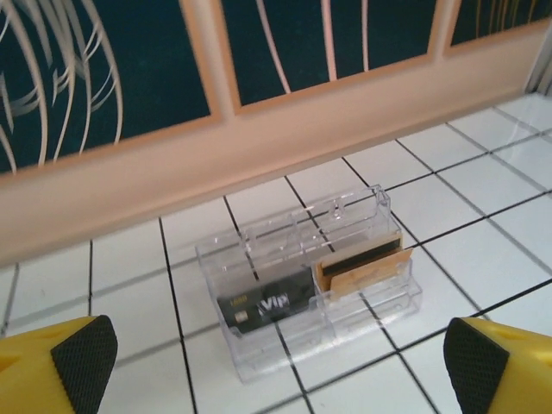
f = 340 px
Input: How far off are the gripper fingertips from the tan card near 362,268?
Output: Approximately 242 millimeters.
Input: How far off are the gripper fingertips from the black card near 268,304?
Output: Approximately 236 millimeters.
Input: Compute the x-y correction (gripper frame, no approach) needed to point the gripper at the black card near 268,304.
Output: Left 8 millimeters and down 152 millimeters.
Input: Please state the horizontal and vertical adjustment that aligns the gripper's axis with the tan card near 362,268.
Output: Right 81 millimeters and down 121 millimeters.
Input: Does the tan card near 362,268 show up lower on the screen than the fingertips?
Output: No.
